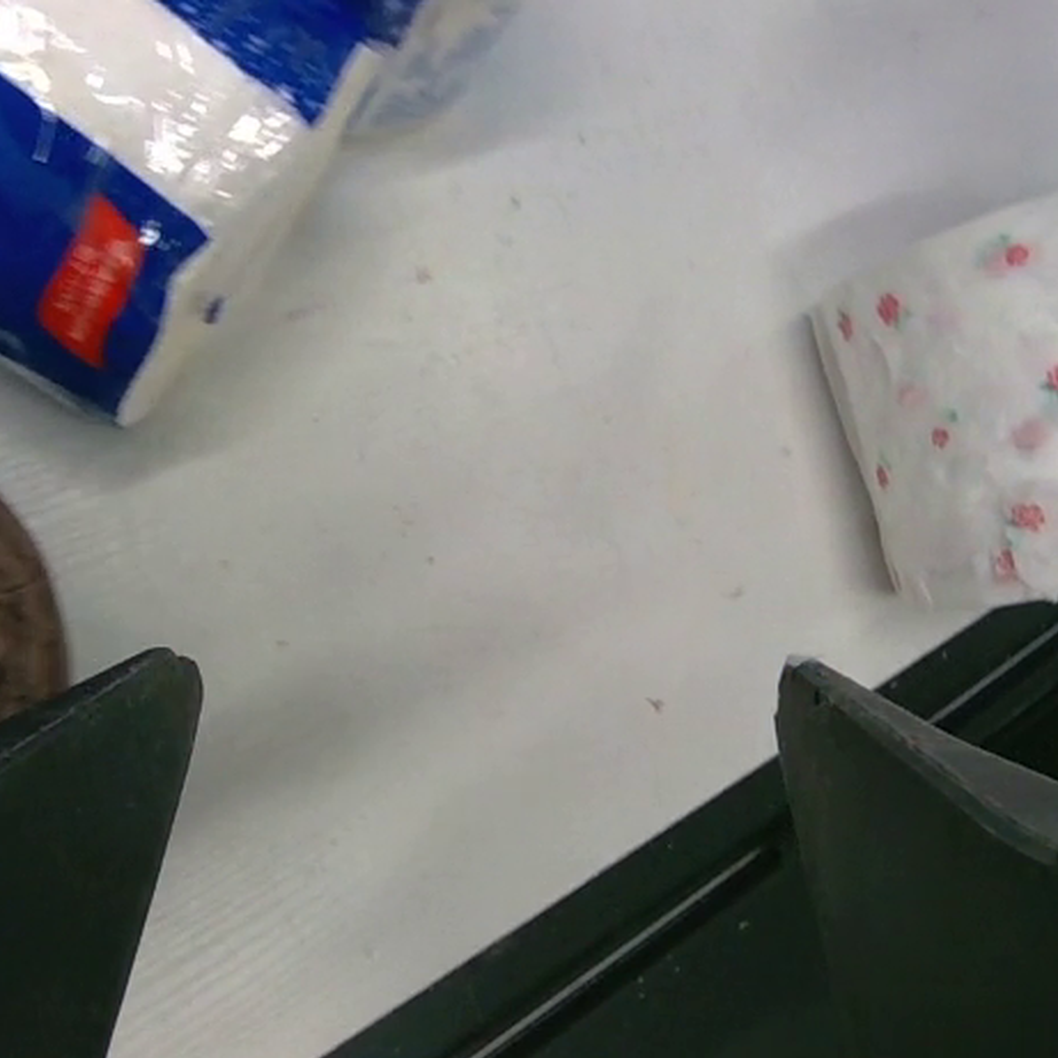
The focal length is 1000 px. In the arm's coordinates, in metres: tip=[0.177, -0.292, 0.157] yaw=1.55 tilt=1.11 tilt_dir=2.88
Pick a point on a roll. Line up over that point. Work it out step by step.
Roll: at (1017, 345)
Where the gripper would land: (275, 701)
Gap right in the picture ≈ 0.190 m
Gap up in the picture ≈ 0.105 m
Picture right, in the arm's axes = (cos(yaw), sin(yaw)) = (cos(1.55), sin(1.55)) = (0.021, 1.000)
Picture up, in the arm's axes = (-sin(yaw), cos(yaw)) = (-1.000, 0.021)
Move = gap right * picture right + gap up * picture up = 0.190 * (0.021, 1.000) + 0.105 * (-1.000, 0.021) = (-0.101, 0.192) m
Goal = tip + move = (0.177, -0.292) + (-0.101, 0.192) = (0.076, -0.100) m
Distance to move = sqrt((-0.101)^2 + 0.192^2) = 0.217 m
Lined up already (within 0.02 m)? 0.217 >= 0.02, so no
